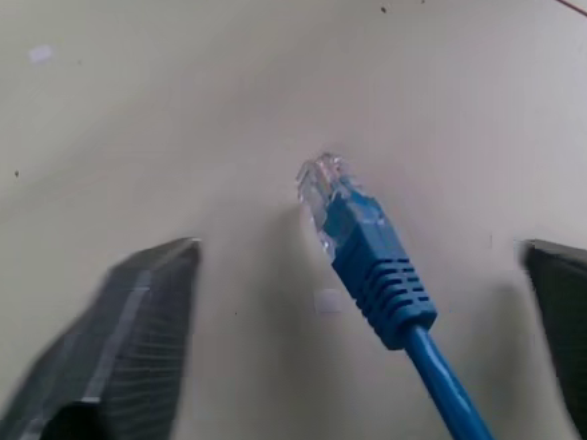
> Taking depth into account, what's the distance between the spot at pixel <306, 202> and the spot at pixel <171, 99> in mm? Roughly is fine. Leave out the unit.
47
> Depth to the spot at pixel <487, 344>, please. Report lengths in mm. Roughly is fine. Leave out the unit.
100
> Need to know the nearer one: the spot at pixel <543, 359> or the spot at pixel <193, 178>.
spot at pixel <543, 359>
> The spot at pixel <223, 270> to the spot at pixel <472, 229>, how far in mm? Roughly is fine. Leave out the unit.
54
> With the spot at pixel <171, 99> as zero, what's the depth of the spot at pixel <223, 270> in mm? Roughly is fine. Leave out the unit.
-22
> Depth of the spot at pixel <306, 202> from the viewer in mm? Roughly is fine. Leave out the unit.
112
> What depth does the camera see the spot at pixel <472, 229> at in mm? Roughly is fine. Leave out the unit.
114
